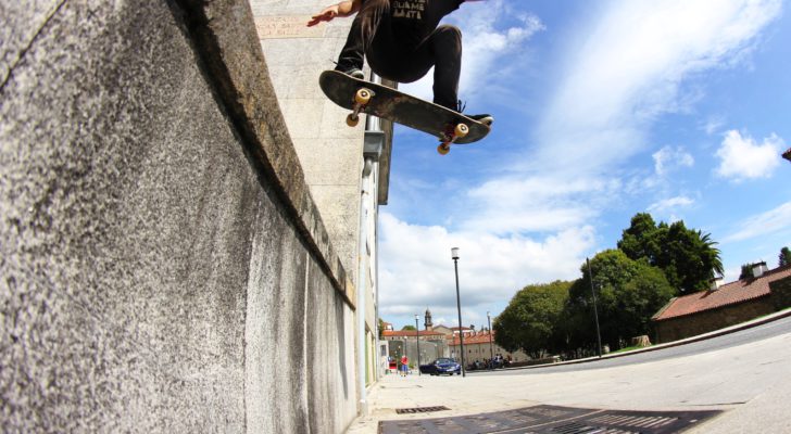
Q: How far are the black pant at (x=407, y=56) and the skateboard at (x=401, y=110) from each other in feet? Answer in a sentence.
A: It's about 0.8 feet.
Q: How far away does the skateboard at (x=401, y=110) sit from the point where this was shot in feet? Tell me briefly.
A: 8.1 feet, roughly.
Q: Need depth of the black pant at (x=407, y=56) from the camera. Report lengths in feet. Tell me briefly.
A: Estimated at 8.0 feet.
